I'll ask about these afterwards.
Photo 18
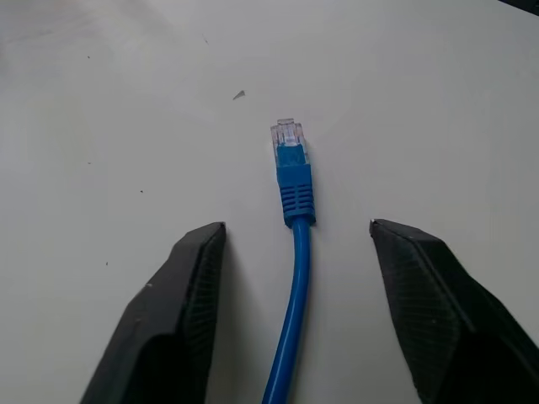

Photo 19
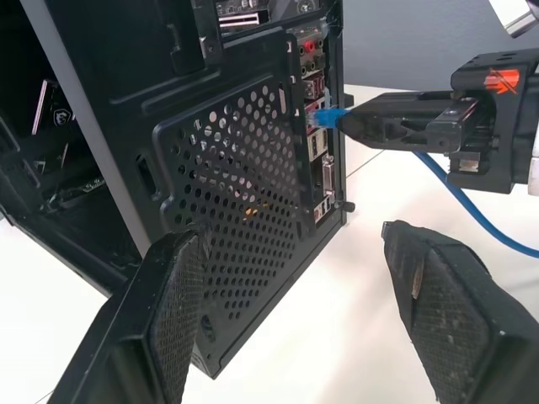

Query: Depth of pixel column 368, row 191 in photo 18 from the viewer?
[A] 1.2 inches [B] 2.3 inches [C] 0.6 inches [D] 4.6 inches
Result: [D]
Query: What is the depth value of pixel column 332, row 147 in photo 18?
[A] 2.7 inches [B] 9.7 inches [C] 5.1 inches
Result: [C]
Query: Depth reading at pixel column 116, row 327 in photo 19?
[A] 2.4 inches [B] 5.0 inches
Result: [A]
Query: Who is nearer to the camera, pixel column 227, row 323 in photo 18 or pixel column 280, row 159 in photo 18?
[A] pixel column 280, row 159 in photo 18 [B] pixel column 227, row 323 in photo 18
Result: [B]
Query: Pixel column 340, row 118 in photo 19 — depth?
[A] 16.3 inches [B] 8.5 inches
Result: [B]
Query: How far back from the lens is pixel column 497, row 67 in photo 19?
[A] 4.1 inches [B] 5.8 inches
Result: [B]
